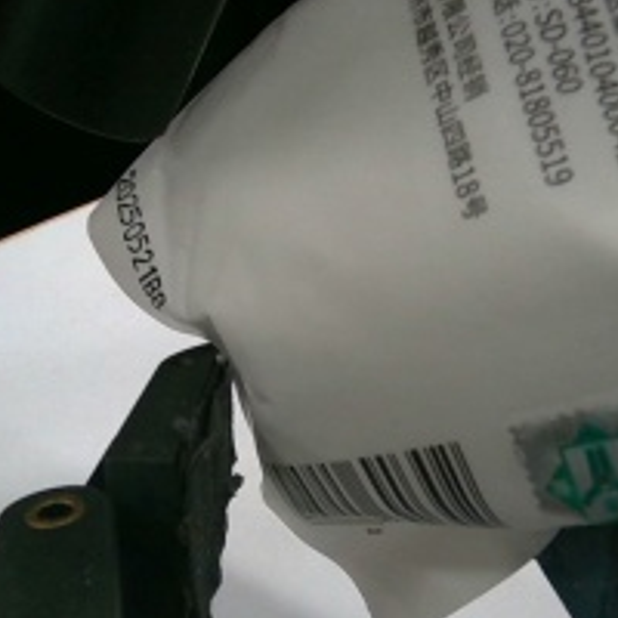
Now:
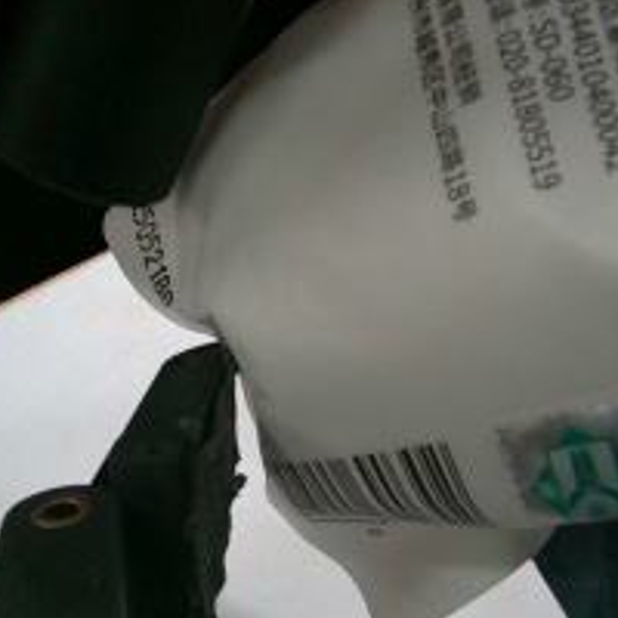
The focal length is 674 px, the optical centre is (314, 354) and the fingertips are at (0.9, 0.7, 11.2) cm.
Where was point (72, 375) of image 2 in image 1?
[65, 314]
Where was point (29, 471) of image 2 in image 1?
[20, 404]
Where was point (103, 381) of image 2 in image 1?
[95, 320]
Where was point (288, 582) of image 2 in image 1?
[288, 553]
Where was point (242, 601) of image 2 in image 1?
[242, 566]
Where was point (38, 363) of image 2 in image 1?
[31, 300]
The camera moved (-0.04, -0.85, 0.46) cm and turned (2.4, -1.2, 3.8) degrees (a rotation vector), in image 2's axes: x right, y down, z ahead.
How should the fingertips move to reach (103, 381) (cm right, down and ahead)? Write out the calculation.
In image 1: (95, 320)
Lens distortion: small
With the camera's turn undone = (95, 320) rotated by (-2.4, 1.2, -3.8) degrees = (110, 362)
Disparity in y = 362 − 381 = -19 px
Pixels from centre = 362 − 354 = 8 px
Depth = (focal length × move down − pixels from centre × move ahead) / disparity = (674 × (-0.85) − 8 × 0.46) / (-19) = (-572.9 − 3.68) / (-19) = -576.58 / (-19) = 30.3 cm
Right of the camera = (x − centre x) × depth / focal length = (103 − 314) × 30.3 / 674 = -9.5 cm
Down from the camera = (y − centre y) × depth / focal length = (381 − 354) × 30.3 / 674 = 1.2 cm
Offset = (right, down, depth) − fingertips = (-9.5, 1.2, 30.3) − (0.9, 0.7, 11.2) = (-10.4, 0.5, 19.1) cm
Would closing now pinch that exact spot? no
